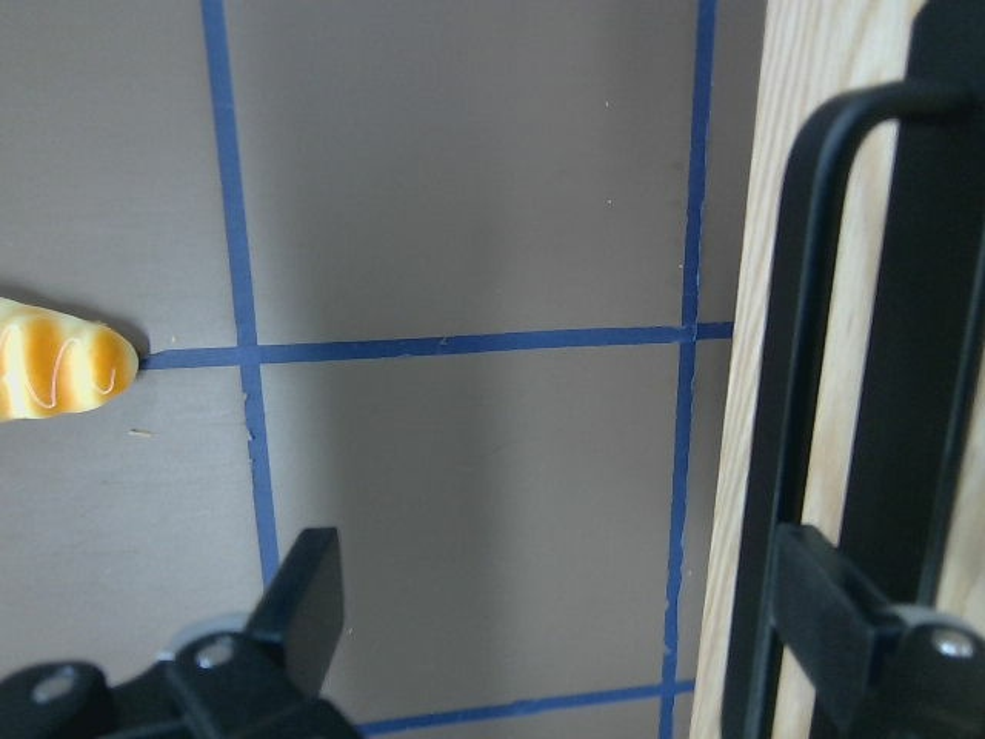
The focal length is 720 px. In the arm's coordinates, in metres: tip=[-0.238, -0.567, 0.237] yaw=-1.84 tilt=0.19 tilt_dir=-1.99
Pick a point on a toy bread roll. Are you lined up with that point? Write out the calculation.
Toy bread roll: at (63, 362)
Going straight down, the gripper lands at: (455, 340)
Error right in the image ~ -0.183 m
Error up in the image ~ 0.005 m, after correcting for the viewing angle (in raw pixels, the point is below the landing spot)
Image right, in the arm's axes = (cos(yaw), sin(yaw)) = (cos(-1.84), sin(-1.84)) = (-0.266, -0.964)
Image up, in the arm's axes = (-sin(yaw), cos(yaw)) = (0.964, -0.266)
Move = error right * image right + error up * image up = -0.183 * (-0.266, -0.964) + 0.005 * (0.964, -0.266) = (0.053, 0.175) m
New position = tip + move = (-0.238, -0.567) + (0.053, 0.175) = (-0.185, -0.392) m
Distance to move = sqrt(0.053**2 + 0.175**2) = 0.183 m
Lined up (within 0.02 m)? 0.183 >= 0.02, so no
